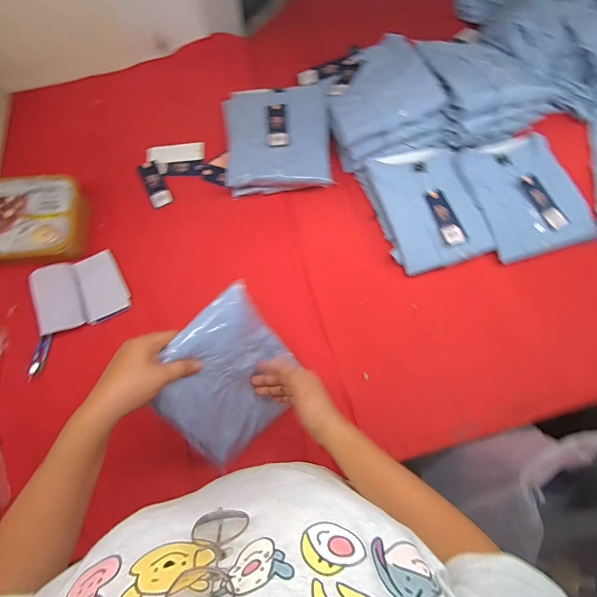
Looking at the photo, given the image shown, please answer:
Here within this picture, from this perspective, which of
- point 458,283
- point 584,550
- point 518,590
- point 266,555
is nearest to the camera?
point 266,555

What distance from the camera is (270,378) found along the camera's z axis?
574 millimetres

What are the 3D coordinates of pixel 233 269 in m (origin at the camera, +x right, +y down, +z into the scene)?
(-0.137, -0.062, 0.749)

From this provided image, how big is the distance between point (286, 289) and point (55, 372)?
470 millimetres

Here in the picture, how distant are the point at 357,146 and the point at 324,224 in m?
0.170

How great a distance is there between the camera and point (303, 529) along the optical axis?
0.919 ft

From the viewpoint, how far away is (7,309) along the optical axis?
0.708 metres

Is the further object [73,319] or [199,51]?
[199,51]

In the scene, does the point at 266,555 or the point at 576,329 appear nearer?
the point at 266,555

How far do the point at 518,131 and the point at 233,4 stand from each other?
30.70 inches

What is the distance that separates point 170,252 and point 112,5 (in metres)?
0.636

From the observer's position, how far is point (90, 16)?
0.847 meters

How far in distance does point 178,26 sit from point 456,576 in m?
1.179

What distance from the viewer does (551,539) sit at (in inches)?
34.69

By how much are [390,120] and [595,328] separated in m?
0.568

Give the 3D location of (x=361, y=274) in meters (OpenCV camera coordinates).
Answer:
(0.129, -0.050, 0.735)

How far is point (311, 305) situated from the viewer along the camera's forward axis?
2.381ft

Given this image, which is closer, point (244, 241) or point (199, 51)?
point (244, 241)

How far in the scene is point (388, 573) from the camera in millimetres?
254

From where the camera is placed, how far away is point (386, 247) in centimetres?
73.4

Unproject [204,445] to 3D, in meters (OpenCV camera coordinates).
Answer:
(-0.153, 0.239, 0.579)

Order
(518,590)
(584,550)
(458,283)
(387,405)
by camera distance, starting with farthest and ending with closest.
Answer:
1. (584,550)
2. (458,283)
3. (387,405)
4. (518,590)

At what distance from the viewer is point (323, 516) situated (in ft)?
0.959
